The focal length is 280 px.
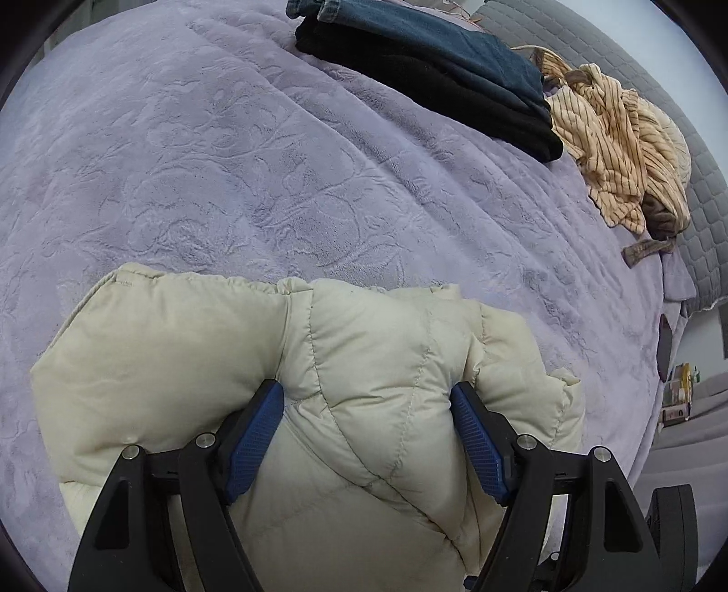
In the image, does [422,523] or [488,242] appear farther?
[488,242]

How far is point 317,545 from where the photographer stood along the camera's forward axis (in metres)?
0.093

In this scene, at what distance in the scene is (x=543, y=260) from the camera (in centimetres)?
25.2

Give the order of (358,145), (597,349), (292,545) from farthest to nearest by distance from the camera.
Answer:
(597,349)
(358,145)
(292,545)

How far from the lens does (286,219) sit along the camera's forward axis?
170 millimetres

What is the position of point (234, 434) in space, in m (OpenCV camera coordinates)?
(-0.044, 0.041, 0.079)

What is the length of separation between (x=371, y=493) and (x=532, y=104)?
1.894 ft

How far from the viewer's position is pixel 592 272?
11.79 inches

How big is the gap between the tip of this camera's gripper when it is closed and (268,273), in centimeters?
8.3

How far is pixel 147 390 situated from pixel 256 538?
0.260 feet

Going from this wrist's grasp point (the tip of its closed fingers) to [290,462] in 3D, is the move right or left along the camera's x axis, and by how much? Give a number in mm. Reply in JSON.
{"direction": "left", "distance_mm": 32}

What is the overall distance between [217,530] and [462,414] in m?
0.092

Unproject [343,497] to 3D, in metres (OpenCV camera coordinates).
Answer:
(-0.010, 0.085, 0.107)

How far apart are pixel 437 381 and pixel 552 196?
14.84 inches

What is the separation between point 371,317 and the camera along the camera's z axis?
115 millimetres

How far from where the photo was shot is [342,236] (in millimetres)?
181

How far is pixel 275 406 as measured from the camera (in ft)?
0.346

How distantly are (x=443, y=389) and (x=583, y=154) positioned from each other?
627mm

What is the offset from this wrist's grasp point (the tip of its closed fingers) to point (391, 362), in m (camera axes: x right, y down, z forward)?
(0.010, -0.014, -0.022)

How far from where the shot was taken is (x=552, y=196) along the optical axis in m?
0.320

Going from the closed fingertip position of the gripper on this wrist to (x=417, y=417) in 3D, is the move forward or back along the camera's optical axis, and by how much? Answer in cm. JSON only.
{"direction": "back", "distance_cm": 2.8}

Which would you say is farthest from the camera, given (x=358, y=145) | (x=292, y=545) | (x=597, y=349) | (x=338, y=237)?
(x=597, y=349)

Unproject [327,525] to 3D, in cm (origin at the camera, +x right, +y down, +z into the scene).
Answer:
(-1.8, 9.8, 10.0)

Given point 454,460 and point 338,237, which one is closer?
point 454,460

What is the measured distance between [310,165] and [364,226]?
65 mm

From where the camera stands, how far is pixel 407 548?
99 millimetres

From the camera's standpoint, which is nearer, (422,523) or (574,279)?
(422,523)
